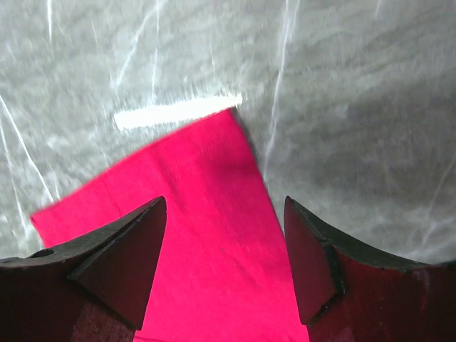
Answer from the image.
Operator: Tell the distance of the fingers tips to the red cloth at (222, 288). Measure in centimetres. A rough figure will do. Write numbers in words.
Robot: nine centimetres
